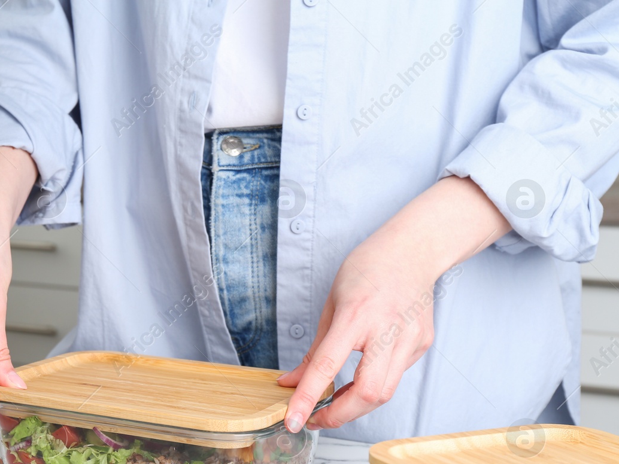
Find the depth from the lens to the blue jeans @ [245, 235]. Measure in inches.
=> The camera is 37.0 in from the blue jeans @ [245, 235].
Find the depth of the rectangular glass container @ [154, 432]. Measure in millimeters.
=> Approximately 698 mm.
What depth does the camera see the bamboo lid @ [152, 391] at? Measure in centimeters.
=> About 76.7 cm.
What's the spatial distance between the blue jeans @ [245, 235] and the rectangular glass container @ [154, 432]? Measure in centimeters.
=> About 28.2 cm.
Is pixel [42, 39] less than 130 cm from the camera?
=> yes
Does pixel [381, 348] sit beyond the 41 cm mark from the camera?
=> yes
